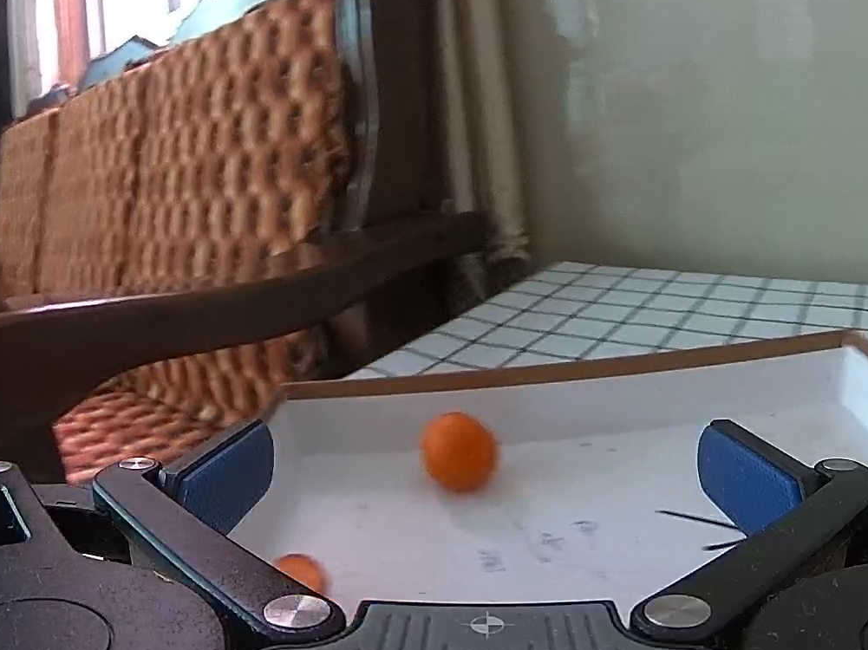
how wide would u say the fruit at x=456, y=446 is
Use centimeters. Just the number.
4.0
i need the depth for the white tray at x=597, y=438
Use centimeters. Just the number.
34.6
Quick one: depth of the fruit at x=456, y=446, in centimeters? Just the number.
29.9
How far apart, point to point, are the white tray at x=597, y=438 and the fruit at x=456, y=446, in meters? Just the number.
0.089
